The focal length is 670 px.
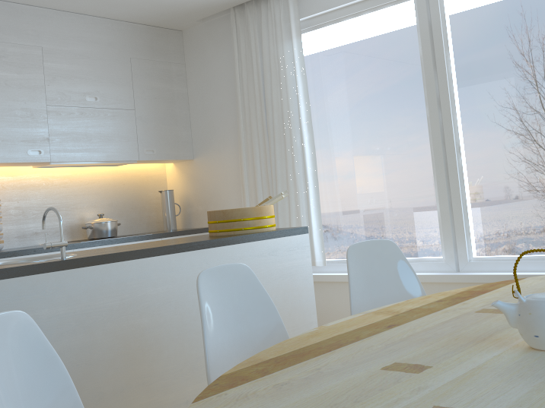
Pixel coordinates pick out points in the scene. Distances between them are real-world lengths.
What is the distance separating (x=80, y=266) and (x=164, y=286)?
0.44m

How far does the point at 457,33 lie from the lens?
4.32m

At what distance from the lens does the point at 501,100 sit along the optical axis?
416 cm

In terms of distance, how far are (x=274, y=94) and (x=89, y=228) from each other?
70.1 inches

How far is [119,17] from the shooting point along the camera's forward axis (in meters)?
5.29

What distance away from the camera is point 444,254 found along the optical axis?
4.47m

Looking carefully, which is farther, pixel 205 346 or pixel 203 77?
pixel 203 77

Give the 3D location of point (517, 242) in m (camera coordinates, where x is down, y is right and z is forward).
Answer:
(0.23, 1.48, 4.17)

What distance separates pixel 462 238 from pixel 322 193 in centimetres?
116

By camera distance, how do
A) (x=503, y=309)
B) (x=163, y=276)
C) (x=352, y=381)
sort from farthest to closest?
(x=163, y=276) → (x=503, y=309) → (x=352, y=381)

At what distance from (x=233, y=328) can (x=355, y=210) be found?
2.77 m

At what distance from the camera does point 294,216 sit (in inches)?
198

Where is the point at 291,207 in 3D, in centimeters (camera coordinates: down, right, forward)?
(3, 14, 504)

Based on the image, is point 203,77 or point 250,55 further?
point 203,77

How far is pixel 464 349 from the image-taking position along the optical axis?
1539 millimetres

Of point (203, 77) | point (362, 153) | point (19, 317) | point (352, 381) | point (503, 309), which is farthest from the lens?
point (203, 77)

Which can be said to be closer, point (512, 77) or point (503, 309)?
point (503, 309)

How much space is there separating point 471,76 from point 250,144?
182 cm

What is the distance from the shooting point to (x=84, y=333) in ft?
8.77

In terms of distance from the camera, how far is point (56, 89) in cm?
490

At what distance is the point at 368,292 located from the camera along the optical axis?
2.80m

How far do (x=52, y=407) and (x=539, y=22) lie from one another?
3.53m

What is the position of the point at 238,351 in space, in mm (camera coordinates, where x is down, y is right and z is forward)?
(486, -113, 2252)
